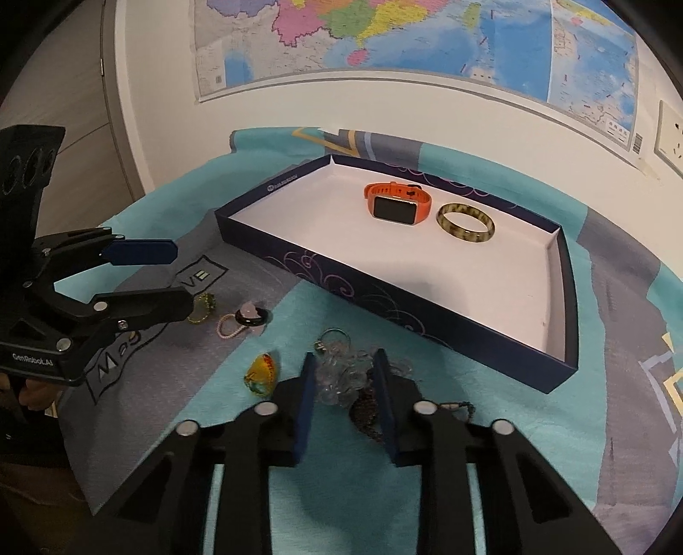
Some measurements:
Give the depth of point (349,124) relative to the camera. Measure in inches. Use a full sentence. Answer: From where the picture was taken, point (349,124) is about 14.4 in away.
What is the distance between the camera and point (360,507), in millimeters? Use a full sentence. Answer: Seen from the camera, point (360,507) lies at a depth of 91 mm.
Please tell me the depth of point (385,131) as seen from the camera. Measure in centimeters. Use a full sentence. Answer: Point (385,131) lies at roughly 34.5 cm from the camera.
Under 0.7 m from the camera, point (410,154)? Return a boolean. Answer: true
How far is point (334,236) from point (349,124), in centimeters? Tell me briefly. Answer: Straight-line distance, point (334,236) to point (349,124): 27.1 cm.
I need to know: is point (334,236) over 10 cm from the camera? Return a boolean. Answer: true
